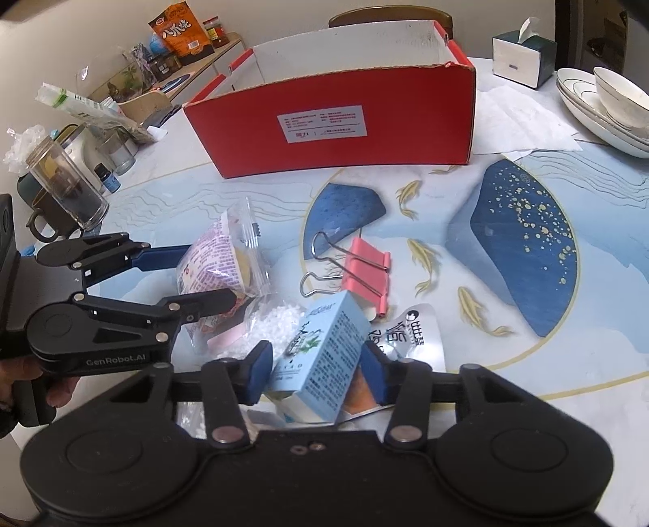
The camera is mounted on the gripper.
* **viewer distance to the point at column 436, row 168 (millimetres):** 271
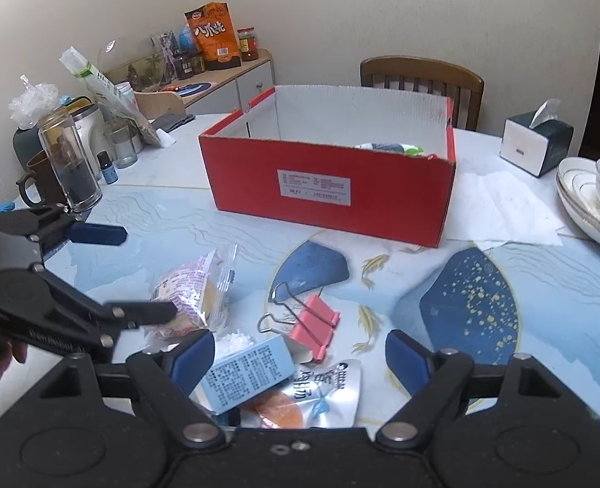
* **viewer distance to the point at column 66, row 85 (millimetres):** 708
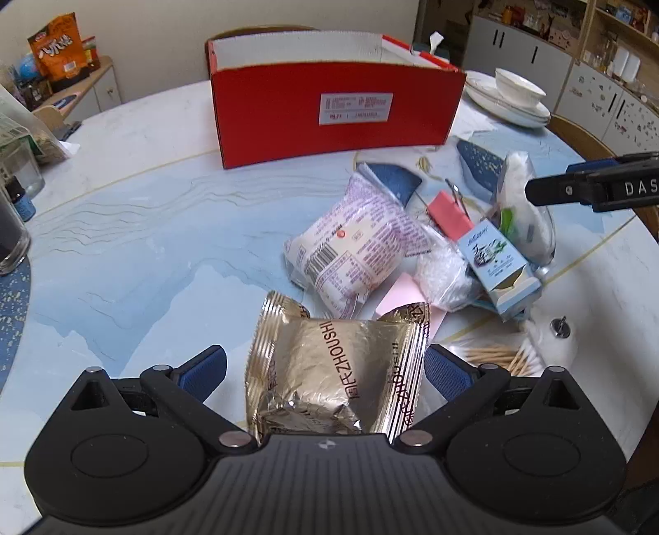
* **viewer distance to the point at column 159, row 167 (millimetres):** 302
